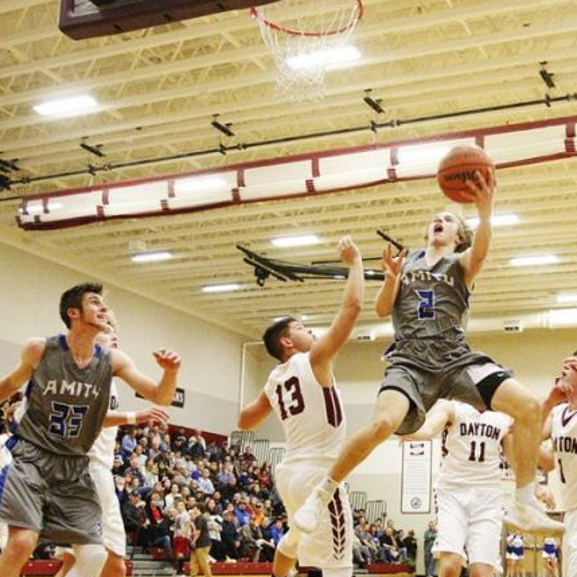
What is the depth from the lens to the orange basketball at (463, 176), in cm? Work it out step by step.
Opposite edges: (477, 146), (448, 198)
Actual size across the view ≈ 30.6 cm
Apparent size = √((477 - 448)² + (198 - 146)²) = 60 px
Focal length ≈ 920 px
Depth = focal length × actual size / apparent size = 920 × 30.6 / 60 = 469.2 cm
